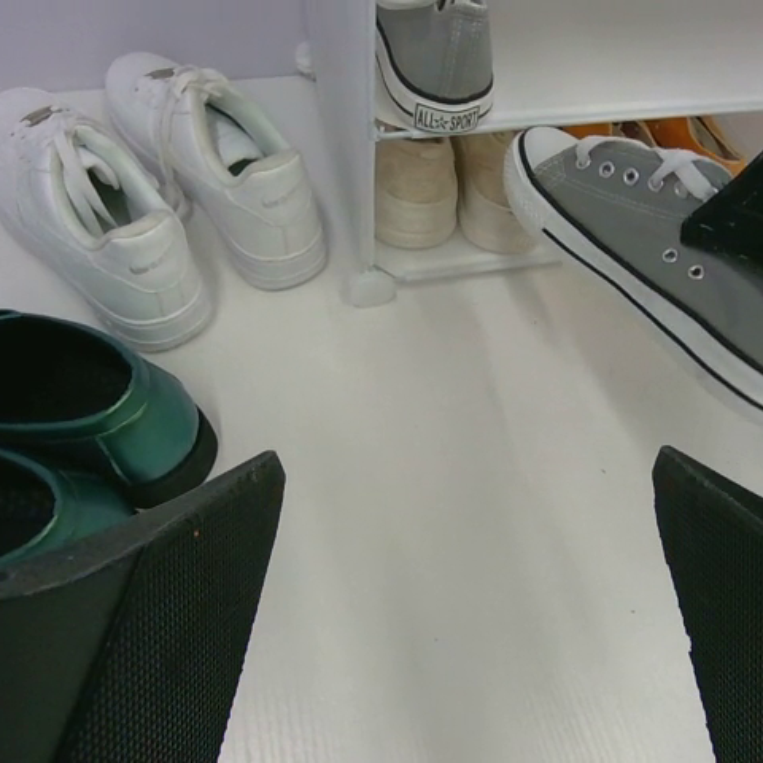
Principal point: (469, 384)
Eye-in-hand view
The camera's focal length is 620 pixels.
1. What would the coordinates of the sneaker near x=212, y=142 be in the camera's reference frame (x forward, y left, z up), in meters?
(0.463, 0.193, 0.182)
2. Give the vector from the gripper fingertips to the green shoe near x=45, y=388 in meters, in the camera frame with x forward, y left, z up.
(0.226, 0.256, 0.016)
